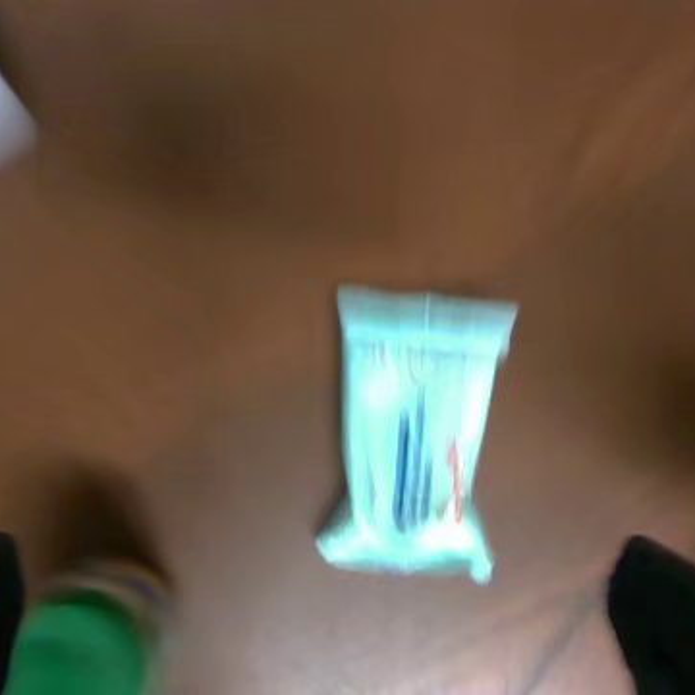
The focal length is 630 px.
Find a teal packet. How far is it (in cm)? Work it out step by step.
Position in the image: (425, 340)
Edge pixels: (401, 572), (428, 294)
Span in pixels = sqrt((428 - 401)^2 + (572 - 294)^2) = 279 px
Physical span ≈ 14.0 cm
Distance = focal length * physical span / span in pixels = 630 * 14.0 / 279 = 31.6 cm
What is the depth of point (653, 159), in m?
0.332
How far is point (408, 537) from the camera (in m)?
0.308
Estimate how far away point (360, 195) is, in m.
0.326
